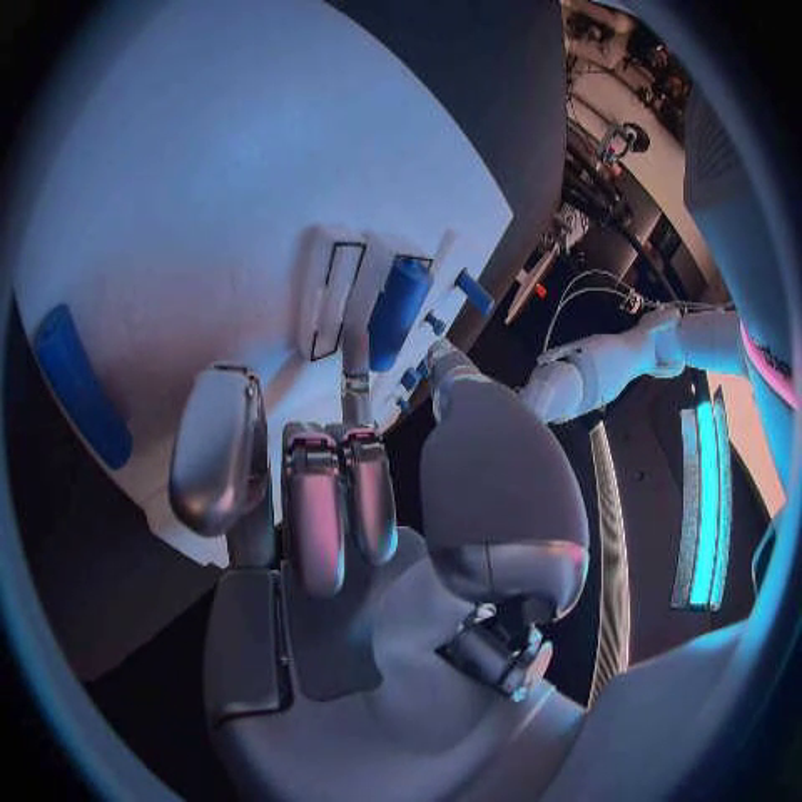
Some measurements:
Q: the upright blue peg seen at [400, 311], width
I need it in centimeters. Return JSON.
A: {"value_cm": 2.5}
